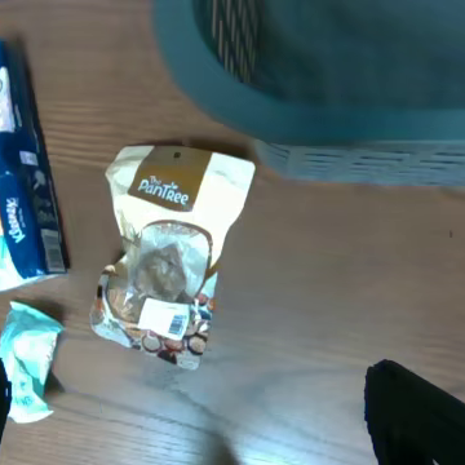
Q1. From the camera's viewpoint, on which side of the beige PanTree pouch at (180, 186) is the blue tissue pack at (17, 234) not located: right or left?
A1. right

Q2. From the camera's view, does putting your hand on the left side of the beige PanTree pouch at (180, 186) and pushing move the beige PanTree pouch at (180, 186) toward the blue tissue pack at (17, 234)?
A2. no

